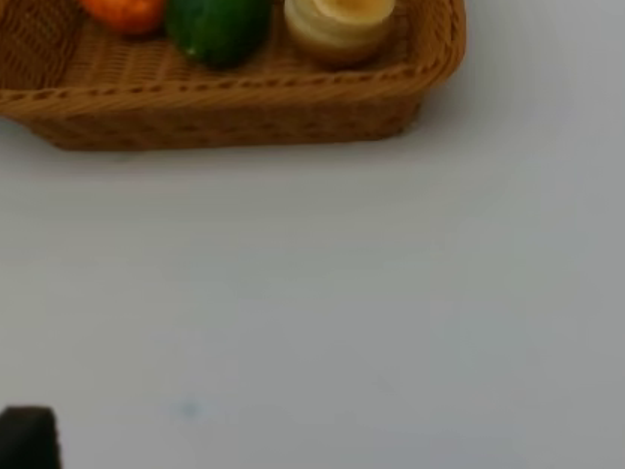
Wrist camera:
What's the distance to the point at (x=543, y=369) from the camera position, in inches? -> approximately 16.9 in
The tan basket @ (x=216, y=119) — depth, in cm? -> approximately 52.1 cm
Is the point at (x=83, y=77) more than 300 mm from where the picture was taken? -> yes
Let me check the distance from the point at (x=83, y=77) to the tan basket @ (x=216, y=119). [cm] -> approximately 13.7 cm
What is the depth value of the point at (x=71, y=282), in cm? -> approximately 50.3 cm
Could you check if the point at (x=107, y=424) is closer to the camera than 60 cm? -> yes
